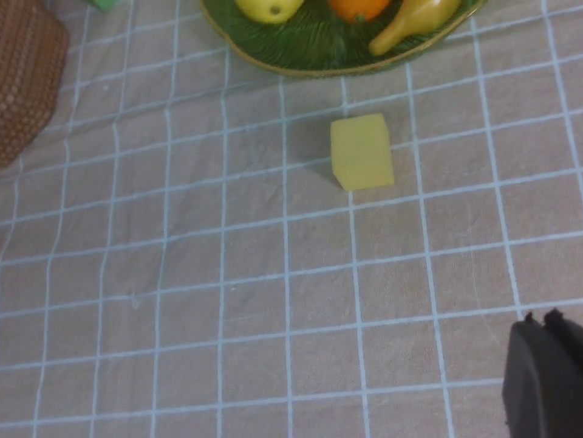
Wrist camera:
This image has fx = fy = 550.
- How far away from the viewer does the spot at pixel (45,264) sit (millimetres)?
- Looks like 450 mm.
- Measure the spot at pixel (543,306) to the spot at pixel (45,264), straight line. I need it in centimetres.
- The distance is about 36.7 cm.
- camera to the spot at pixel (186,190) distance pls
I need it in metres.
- The spot at pixel (186,190) sits about 0.428 m away.
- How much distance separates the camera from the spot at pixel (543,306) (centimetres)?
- Depth: 31.0 cm.
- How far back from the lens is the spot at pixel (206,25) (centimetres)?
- Roughly 47.9 cm from the viewpoint.
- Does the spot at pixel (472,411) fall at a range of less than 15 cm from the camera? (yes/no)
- No.
